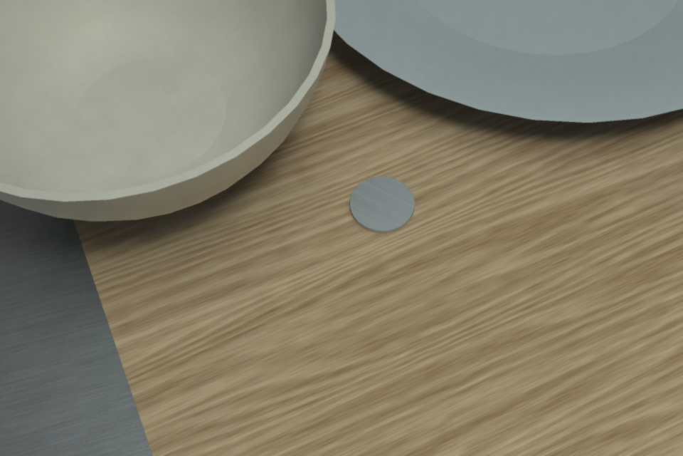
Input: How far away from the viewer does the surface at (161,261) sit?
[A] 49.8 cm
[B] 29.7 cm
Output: [B] 29.7 cm
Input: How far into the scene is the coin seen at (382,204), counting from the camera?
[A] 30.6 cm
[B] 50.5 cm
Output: [A] 30.6 cm
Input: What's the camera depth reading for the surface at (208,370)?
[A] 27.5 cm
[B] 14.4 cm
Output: [A] 27.5 cm
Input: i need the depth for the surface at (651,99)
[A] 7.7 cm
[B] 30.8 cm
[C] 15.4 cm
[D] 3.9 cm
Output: [B] 30.8 cm
